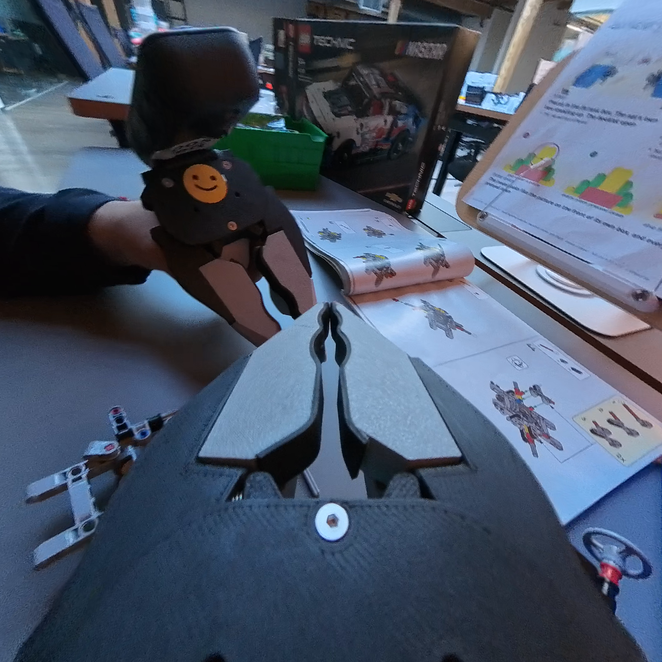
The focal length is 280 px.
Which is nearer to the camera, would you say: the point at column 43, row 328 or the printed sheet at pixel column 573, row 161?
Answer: The point at column 43, row 328.
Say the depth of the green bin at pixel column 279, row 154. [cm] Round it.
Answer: ~53 centimetres.
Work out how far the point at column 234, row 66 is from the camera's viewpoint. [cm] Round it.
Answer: ~11 centimetres.
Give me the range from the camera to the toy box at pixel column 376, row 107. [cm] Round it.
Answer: ~53 centimetres.
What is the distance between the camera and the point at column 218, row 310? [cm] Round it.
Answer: ~18 centimetres.
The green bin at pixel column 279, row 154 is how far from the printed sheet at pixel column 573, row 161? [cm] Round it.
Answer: ~46 centimetres.
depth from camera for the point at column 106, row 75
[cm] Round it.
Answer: ~96 centimetres.
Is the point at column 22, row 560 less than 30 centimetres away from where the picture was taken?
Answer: Yes.
